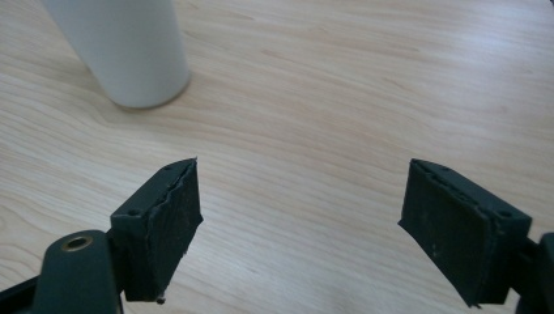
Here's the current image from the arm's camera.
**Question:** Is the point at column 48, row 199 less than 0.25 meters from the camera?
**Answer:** yes

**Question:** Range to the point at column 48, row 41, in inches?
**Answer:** 11.4 inches, roughly.

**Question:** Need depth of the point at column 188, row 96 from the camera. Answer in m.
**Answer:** Approximately 0.238 meters.

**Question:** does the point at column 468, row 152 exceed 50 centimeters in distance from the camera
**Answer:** no

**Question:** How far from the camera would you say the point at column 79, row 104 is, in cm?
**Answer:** That's 23.4 centimeters.

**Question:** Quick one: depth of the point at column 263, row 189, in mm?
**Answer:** The camera is 184 millimeters from the point at column 263, row 189.

